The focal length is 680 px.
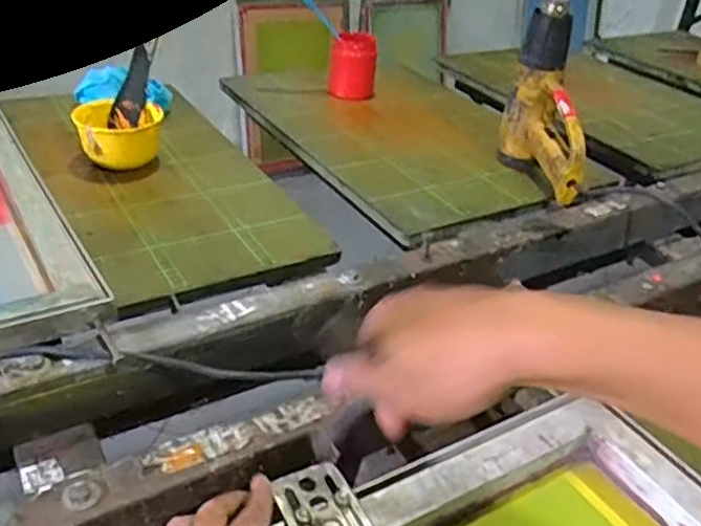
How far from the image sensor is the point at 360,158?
101.9cm

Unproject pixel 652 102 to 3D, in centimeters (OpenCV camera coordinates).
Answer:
(60.4, -32.2, 135.9)

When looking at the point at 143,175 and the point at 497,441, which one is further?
the point at 143,175

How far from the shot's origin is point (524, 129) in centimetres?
96.5

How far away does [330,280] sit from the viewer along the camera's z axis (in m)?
0.65

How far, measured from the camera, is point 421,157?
41.25 inches

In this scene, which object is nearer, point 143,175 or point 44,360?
point 44,360

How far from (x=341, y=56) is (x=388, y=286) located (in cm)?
64.2

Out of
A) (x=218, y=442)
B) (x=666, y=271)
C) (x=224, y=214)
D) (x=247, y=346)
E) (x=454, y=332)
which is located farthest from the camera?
(x=224, y=214)

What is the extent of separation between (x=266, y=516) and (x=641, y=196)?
2.034ft

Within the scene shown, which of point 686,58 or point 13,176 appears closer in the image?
point 13,176

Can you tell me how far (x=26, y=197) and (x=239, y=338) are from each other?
0.31 meters

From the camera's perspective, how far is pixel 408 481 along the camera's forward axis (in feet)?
1.60

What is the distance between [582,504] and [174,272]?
450mm

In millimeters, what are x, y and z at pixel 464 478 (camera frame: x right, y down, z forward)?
(83, 156, 491)

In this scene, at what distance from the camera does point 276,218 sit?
82.6 cm

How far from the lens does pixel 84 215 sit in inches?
30.98

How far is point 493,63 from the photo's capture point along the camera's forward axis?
143.7cm

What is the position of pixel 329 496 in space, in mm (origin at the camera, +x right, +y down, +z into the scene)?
(-14, 160, 466)

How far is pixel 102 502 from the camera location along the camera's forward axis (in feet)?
1.42

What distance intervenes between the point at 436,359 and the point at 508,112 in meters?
0.74

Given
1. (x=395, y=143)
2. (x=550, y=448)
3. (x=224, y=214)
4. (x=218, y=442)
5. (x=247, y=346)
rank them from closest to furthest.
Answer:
(x=218, y=442) → (x=550, y=448) → (x=247, y=346) → (x=224, y=214) → (x=395, y=143)

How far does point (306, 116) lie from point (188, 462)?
2.438ft
